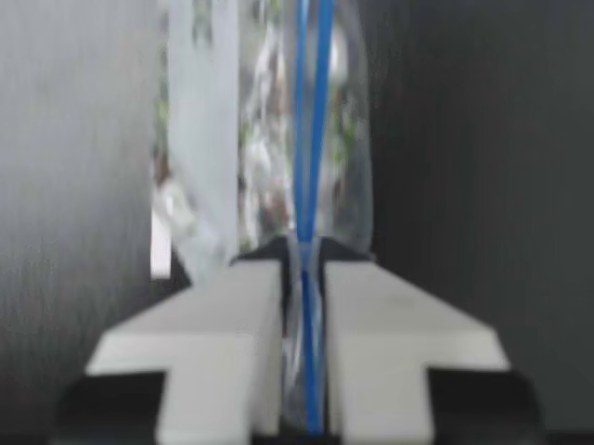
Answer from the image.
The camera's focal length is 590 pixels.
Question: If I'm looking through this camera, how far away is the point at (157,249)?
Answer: About 28.1 centimetres

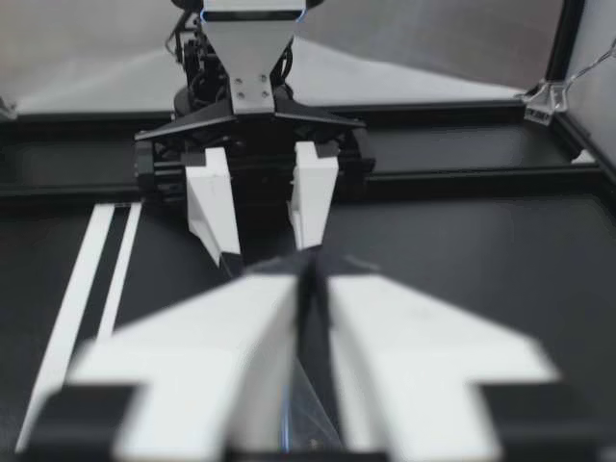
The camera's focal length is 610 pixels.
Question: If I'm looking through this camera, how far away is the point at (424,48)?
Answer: About 88.3 centimetres

